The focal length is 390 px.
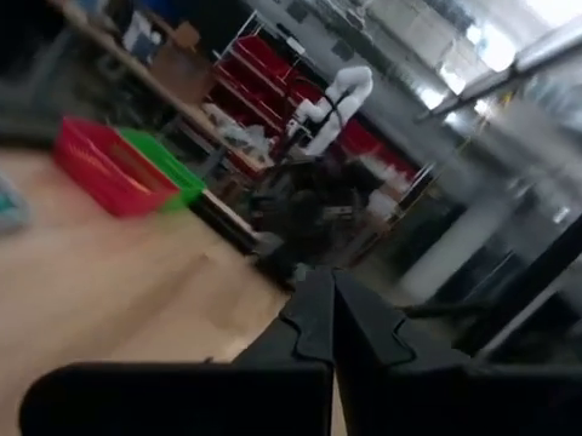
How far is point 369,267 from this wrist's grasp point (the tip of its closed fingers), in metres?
4.705

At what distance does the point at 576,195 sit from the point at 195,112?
4020 mm

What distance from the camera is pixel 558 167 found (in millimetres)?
4075

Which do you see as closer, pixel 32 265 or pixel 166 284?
pixel 32 265

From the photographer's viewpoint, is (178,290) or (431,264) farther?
(431,264)

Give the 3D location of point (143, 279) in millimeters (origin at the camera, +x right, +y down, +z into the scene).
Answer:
(-170, 71, 456)

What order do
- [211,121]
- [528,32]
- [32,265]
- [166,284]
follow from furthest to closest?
[528,32] > [211,121] > [166,284] > [32,265]

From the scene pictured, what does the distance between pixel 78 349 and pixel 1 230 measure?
141 millimetres

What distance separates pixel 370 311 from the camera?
0.250 ft

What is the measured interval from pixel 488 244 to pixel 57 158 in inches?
187.97

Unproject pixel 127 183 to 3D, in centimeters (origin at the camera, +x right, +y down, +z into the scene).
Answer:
(-21.1, -4.5, 51.1)

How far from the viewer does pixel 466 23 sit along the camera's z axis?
352.2 centimetres

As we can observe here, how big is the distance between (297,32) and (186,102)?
2.448 m

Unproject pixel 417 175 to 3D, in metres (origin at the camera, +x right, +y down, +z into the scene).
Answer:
(1.430, -0.485, 4.407)

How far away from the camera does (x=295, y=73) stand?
432.5 cm

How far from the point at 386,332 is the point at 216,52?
15.593ft

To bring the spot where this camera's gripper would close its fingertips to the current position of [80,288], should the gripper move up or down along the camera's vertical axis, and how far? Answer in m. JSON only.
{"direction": "down", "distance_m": 0.047}

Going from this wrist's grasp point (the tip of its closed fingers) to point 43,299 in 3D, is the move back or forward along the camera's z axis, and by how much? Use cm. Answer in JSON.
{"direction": "forward", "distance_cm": 22.2}

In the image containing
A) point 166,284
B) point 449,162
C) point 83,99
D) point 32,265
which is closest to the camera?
point 32,265

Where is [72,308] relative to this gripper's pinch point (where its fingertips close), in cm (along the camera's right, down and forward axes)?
(-20.5, 6.0, 23.7)

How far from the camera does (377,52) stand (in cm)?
416.3

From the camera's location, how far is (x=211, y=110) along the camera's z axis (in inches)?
93.48

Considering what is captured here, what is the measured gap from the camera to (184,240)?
620 millimetres

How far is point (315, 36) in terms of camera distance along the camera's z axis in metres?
4.208

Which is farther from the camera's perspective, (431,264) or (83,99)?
(431,264)

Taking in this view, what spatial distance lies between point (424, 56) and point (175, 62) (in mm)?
2790

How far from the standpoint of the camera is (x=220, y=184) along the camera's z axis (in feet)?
12.685
